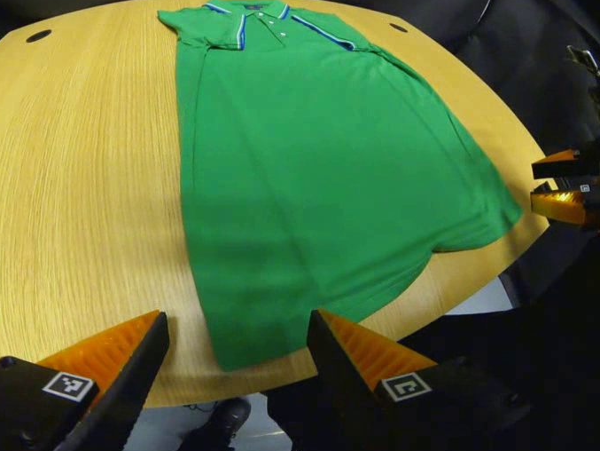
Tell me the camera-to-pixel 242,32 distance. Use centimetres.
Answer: 31.6 cm.
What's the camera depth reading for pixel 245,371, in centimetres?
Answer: 16.3 cm.
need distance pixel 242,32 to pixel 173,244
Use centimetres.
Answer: 35.9 cm.
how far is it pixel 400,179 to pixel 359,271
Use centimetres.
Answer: 11.4 cm.
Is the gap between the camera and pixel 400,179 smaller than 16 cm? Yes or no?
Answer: No.
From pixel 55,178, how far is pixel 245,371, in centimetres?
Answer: 22.9 cm.
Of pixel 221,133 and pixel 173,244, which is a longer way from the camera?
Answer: Pixel 221,133.
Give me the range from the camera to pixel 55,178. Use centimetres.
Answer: 16.8 cm.
